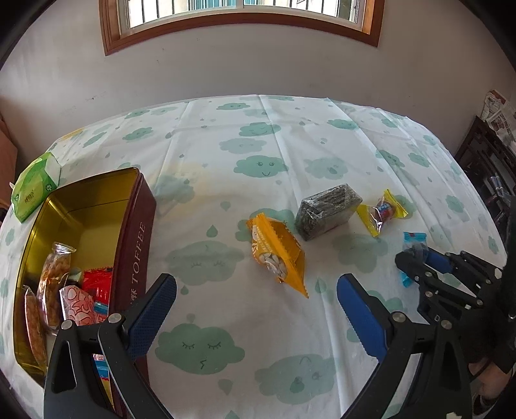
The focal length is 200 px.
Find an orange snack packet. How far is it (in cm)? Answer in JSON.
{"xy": [274, 248], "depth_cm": 13.4}
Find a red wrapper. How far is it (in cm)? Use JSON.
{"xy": [95, 284], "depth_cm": 13.6}
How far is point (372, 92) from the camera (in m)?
0.915
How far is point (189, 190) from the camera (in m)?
0.224
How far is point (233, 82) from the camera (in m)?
0.888
